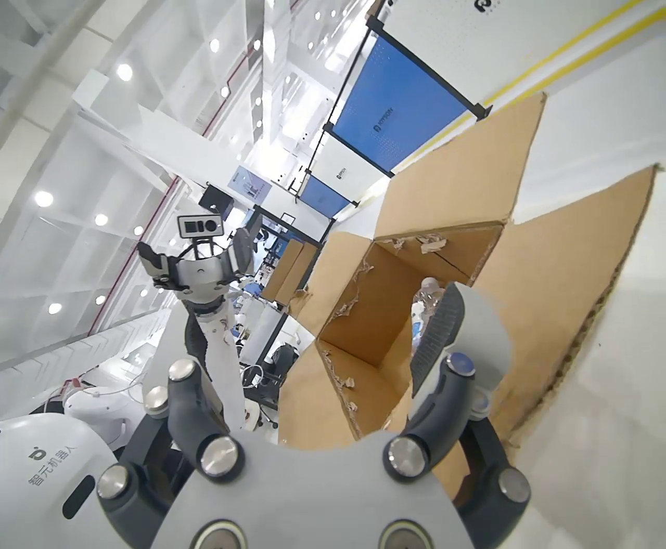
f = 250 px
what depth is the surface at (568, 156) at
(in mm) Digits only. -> 1066
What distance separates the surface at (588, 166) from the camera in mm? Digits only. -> 955
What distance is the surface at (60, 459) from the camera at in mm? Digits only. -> 325
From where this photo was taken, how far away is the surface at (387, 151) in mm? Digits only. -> 2929
